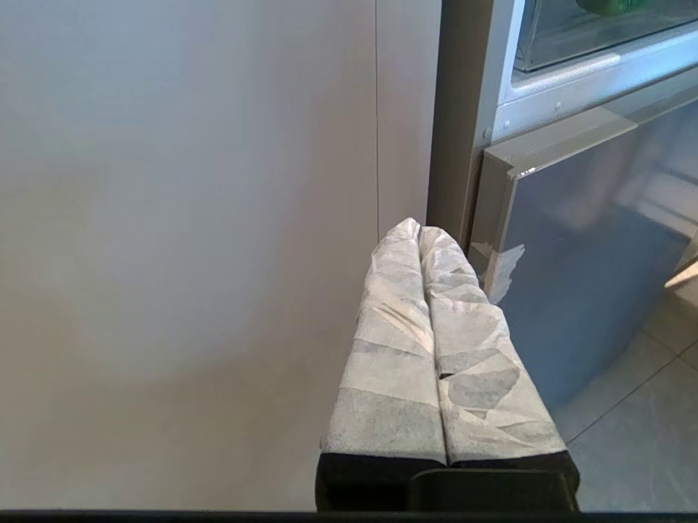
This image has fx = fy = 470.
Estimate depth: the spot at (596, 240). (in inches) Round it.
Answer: 25 in
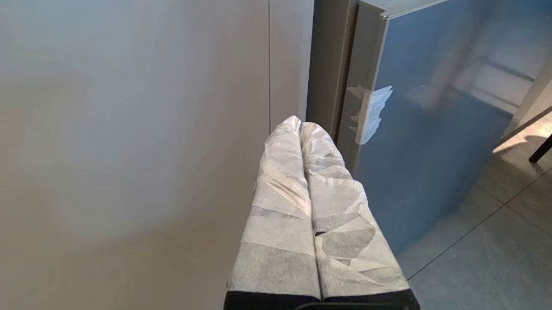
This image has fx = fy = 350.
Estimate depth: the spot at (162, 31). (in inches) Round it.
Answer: 13 in
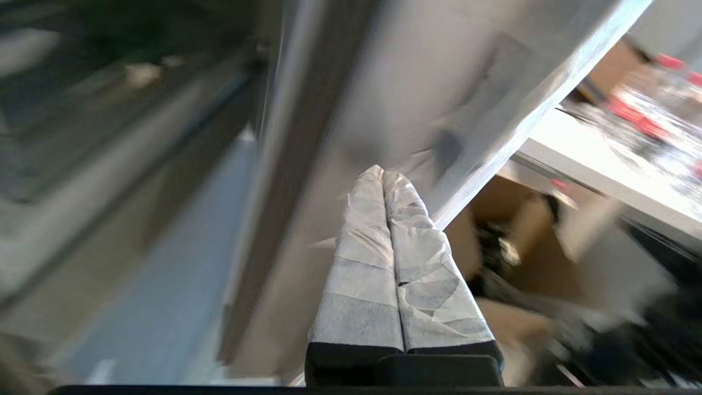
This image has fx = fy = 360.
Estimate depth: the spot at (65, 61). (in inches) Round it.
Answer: 12 in
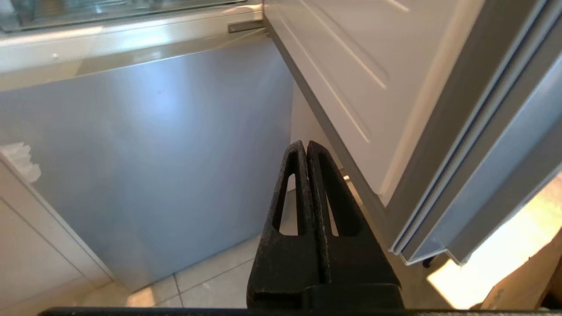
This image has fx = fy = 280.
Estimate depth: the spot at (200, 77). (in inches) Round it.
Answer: 24 in
